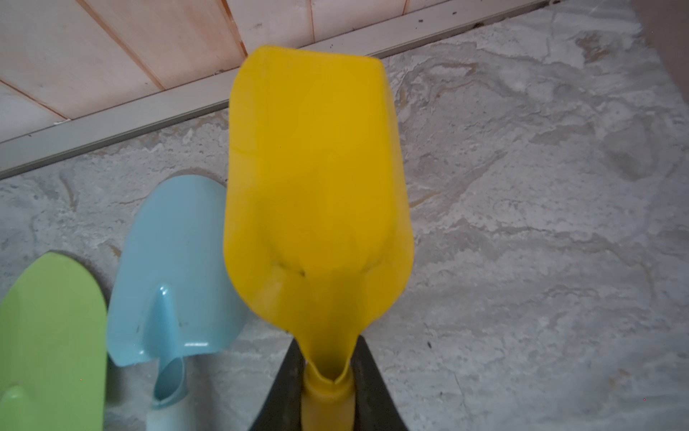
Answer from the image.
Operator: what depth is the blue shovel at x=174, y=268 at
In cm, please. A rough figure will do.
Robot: ~11 cm
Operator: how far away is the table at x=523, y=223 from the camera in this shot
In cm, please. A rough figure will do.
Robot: ~13 cm
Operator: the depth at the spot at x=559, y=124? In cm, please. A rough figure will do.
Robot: ~14 cm
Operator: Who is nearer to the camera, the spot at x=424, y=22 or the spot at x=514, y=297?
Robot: the spot at x=514, y=297
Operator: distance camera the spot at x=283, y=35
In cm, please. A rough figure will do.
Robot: ~16 cm
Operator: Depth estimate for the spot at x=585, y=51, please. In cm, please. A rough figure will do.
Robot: ~15 cm
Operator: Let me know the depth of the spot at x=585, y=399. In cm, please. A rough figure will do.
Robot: ~12 cm
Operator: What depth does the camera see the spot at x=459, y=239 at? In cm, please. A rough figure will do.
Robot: ~13 cm
